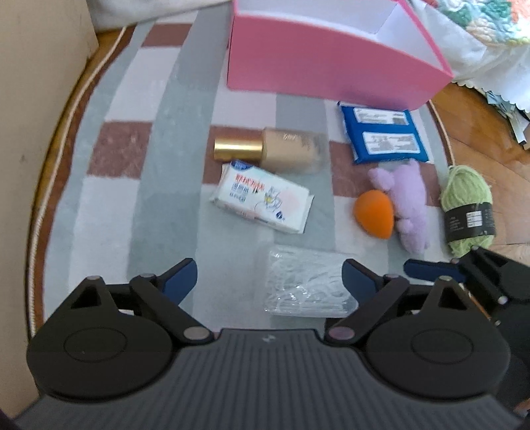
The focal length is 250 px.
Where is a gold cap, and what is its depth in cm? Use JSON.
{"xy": [227, 148], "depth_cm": 21.0}
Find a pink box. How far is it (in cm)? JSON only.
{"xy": [368, 53], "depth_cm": 20.0}
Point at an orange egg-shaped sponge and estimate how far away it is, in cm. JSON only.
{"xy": [372, 208], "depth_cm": 21.7}
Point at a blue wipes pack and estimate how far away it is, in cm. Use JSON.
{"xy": [380, 135], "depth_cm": 26.7}
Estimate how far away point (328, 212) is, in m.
0.238
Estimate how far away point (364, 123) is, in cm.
26.6
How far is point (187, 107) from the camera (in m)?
0.242
